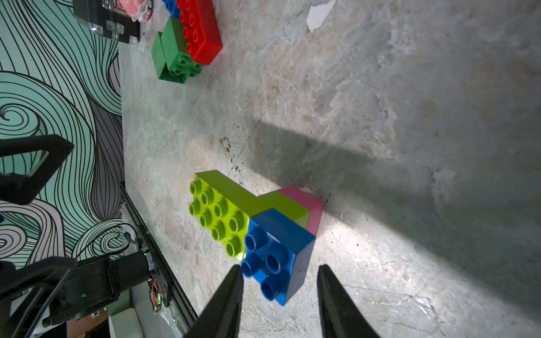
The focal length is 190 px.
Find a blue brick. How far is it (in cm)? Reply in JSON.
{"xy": [279, 243], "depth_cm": 8.6}
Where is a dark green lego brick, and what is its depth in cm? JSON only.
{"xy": [181, 65], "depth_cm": 20.7}
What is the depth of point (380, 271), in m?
0.12
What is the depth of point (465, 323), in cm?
9.4
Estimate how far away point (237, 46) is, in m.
0.18
